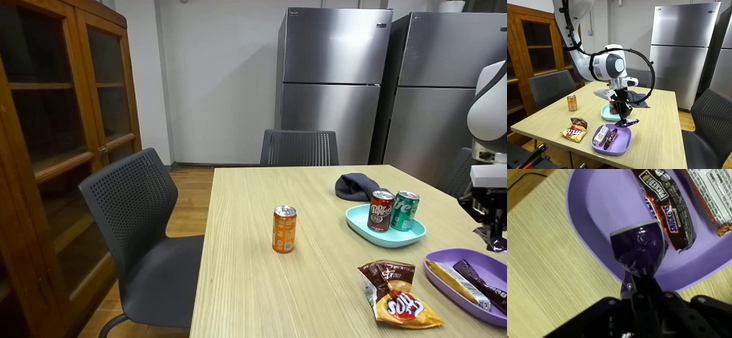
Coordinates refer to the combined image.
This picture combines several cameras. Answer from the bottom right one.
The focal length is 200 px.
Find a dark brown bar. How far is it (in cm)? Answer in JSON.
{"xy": [672, 208], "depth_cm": 20.5}
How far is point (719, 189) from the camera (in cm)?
18.5
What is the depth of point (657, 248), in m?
0.140
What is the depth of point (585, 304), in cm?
30.3
